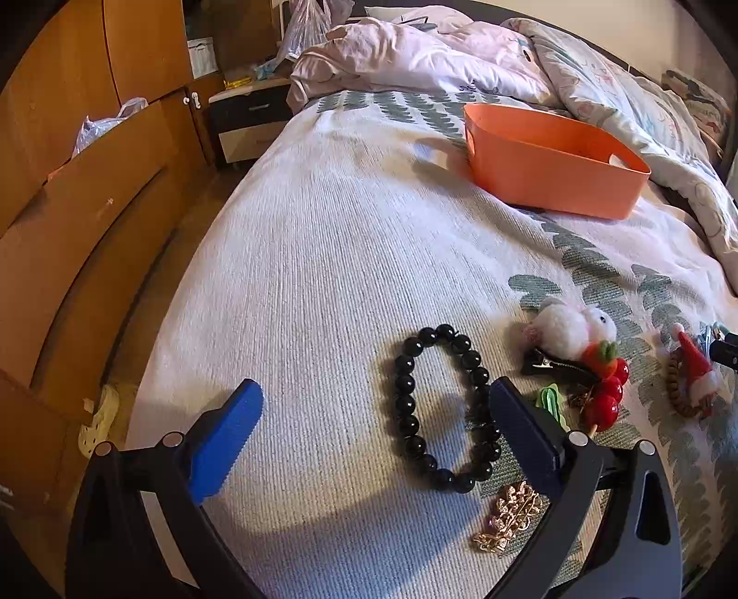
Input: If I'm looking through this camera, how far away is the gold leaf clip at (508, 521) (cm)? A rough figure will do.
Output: 8 centimetres
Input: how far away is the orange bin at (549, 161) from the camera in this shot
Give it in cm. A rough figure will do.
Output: 18 centimetres
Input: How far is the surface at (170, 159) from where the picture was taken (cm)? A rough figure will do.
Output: 65 centimetres
